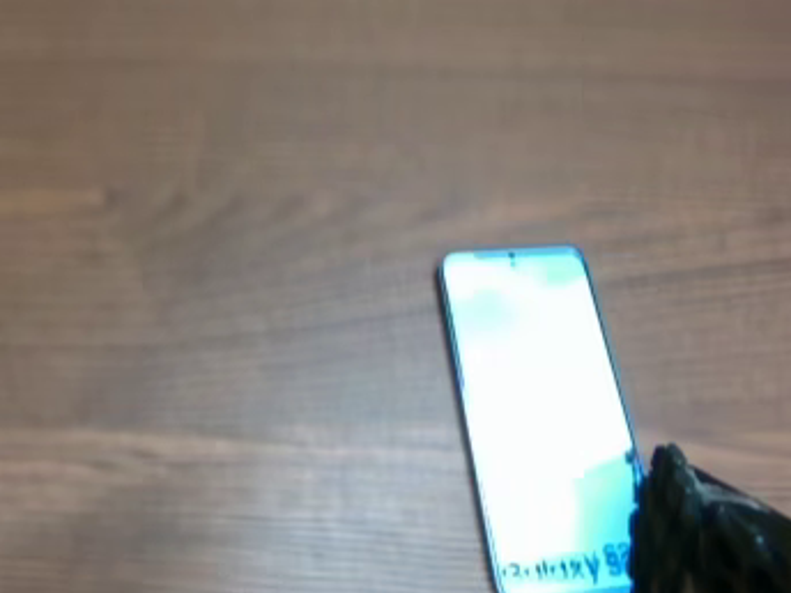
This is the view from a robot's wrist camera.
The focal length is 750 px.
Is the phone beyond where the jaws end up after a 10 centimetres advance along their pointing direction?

Yes

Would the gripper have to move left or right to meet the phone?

Right

